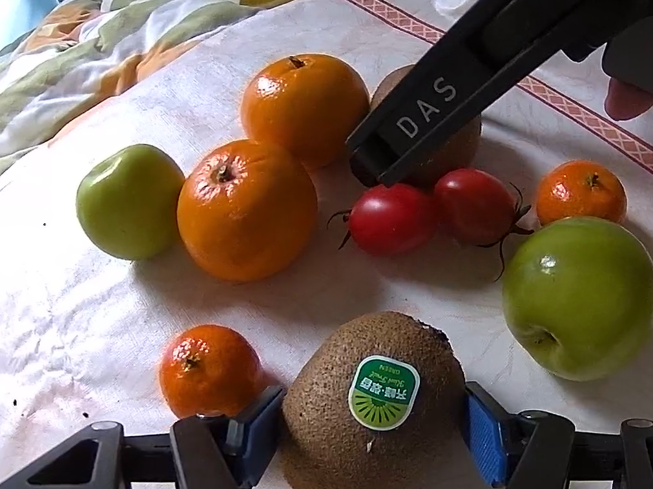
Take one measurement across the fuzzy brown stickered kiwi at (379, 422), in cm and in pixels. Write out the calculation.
Real span ≈ 4.4 cm
Endpoints: (303, 368), (431, 458)
Span in pixels = √((431 − 303)² + (458 − 368)²) = 156 px
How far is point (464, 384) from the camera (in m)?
0.14
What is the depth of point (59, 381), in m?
0.18
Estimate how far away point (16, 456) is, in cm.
16.4
